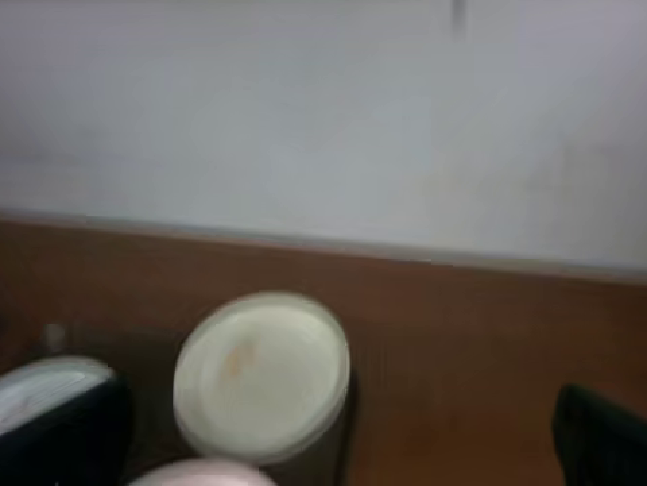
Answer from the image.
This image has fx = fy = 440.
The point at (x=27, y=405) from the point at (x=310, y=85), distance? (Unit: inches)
19.3
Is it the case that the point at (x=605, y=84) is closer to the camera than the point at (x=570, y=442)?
no
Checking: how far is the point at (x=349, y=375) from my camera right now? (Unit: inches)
19.4
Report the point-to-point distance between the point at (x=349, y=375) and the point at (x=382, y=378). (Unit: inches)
1.4
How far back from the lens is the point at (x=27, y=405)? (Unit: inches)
19.0
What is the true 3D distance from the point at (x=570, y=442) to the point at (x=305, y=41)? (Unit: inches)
20.9
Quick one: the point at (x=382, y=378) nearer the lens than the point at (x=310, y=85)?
yes
